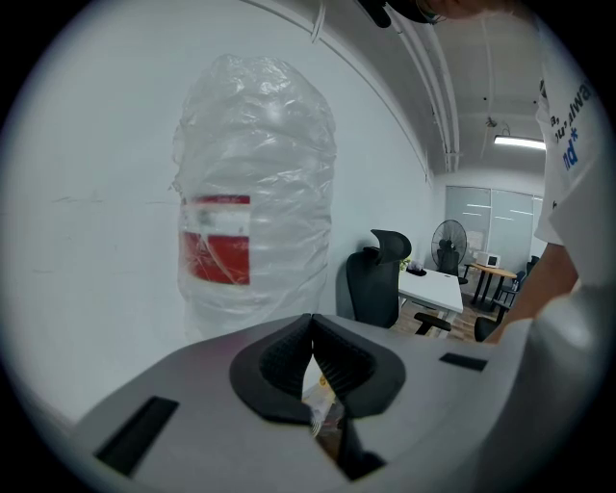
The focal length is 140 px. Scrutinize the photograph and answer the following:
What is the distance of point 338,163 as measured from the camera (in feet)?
1.742

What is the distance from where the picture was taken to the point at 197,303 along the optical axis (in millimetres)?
149

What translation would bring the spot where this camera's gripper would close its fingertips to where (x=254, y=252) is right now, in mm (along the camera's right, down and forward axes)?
(-63, -45, 33)

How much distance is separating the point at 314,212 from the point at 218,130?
0.418ft

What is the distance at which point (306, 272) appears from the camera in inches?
6.68

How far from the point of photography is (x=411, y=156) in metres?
1.183

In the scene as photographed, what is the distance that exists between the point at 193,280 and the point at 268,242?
0.108 metres

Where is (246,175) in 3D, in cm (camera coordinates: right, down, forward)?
(-5.6, -6.4, 12.1)

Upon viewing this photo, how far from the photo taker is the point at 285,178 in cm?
13.3

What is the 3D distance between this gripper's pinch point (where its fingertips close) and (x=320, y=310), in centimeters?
54.6

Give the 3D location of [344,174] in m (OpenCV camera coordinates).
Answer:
(0.150, -0.291, 0.561)

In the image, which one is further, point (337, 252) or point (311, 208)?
point (337, 252)

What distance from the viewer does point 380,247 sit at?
0.571 m

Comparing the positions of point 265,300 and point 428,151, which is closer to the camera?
point 265,300

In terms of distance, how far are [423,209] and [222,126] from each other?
2.427 m

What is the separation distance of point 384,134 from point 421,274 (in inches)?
46.39

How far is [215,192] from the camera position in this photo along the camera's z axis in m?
0.122

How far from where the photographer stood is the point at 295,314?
18.0 centimetres

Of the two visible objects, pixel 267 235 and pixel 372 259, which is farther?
pixel 372 259

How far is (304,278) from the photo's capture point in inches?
6.68

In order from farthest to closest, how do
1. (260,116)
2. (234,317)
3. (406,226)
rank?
(406,226), (234,317), (260,116)

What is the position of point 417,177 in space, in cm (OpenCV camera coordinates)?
(127.5, -78.1, 136.9)

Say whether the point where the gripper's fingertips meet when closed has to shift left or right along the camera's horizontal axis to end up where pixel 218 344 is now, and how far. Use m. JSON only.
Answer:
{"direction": "left", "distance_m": 0.055}

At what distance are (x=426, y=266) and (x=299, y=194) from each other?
3.329m

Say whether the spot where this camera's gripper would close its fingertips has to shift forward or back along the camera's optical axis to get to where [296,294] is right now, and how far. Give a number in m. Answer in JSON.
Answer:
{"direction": "forward", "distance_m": 0.061}

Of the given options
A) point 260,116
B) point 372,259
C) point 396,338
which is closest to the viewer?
point 396,338

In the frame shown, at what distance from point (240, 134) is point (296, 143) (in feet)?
0.176
